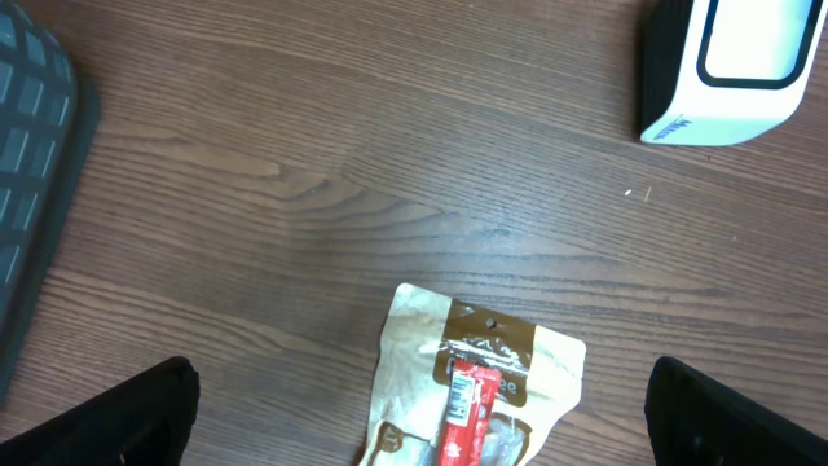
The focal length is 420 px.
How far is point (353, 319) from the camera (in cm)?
32.8
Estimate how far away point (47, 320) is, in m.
0.33
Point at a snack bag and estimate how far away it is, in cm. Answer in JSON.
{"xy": [449, 341], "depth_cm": 31.3}
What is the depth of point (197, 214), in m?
0.33
